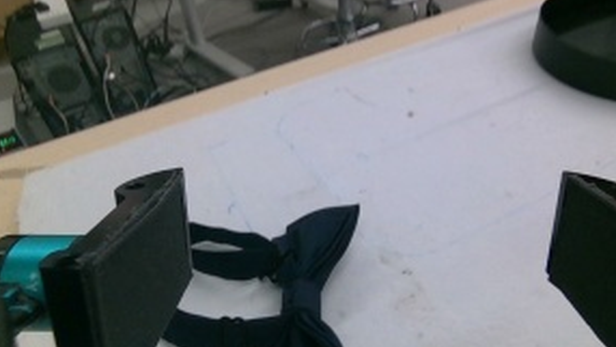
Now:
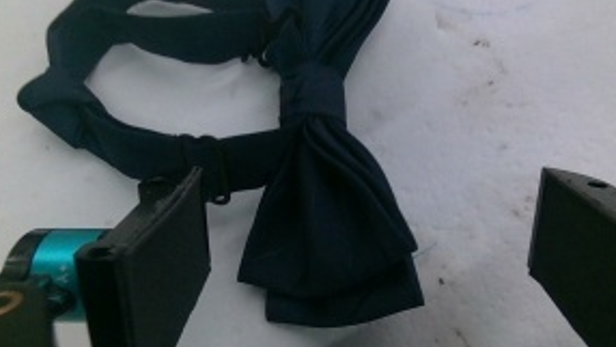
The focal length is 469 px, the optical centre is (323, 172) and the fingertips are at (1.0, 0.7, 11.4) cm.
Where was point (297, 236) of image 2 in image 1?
out of view
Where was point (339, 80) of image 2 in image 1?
[317, 290]
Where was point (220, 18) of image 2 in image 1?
[248, 253]
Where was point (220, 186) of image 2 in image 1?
out of view
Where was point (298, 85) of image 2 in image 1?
[293, 292]
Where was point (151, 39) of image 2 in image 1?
[204, 264]
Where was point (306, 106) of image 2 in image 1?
[297, 303]
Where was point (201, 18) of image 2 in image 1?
[236, 253]
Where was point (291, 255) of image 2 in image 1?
out of view
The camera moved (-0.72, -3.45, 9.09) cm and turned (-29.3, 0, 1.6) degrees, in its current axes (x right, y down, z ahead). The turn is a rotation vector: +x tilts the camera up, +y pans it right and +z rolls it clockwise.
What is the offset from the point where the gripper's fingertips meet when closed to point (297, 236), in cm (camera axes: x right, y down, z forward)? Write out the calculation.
Same point in image 1: out of view, so can't triangulate
Depth by eye ~ 12.8 cm
Right of the camera = (x - centre x) * depth / focal length = (297 - 323) * 12.8 / 469 = -0.7 cm
Down from the camera = (y - centre y) * depth / focal length = (236 - 172) * 12.8 / 469 = 1.7 cm
From the fingertips = (right, down, depth) - fingertips = (-0.7, 1.7, 12.8) - (1.0, 0.7, 11.4) = (-1.7, 1.0, 1.4) cm
Between the fingers? maybe
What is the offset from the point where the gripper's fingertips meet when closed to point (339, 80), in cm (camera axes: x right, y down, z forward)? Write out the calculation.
Same point in image 1: (317, 290)
Lens distortion: small
Corrected for the turn = (317, 290) rotated by (29.3, 0, -1.6) degrees = (317, 45)
Parallax in y = 45 - 80 = -35 px
Pixels from centre = 45 - 172 = -127 px
Depth = (focal length * move down - pixels from centre * move ahead) / parallax = (469 * (-3.45) - (-127) * 9.09) / (-35) = (-1618.05 - (-1154.43)) / (-35) = -463.62 / (-35) = 13.2 cm
Right of the camera = (x - centre x) * depth / focal length = (339 - 323) * 13.2 / 469 = 0.5 cm
Down from the camera = (y - centre y) * depth / focal length = (80 - 172) * 13.2 / 469 = -2.6 cm
From the fingertips = (right, down, depth) - fingertips = (0.5, -2.6, 13.2) - (1.0, 0.7, 11.4) = (-0.5, -3.3, 1.8) cm
Between the fingers? no
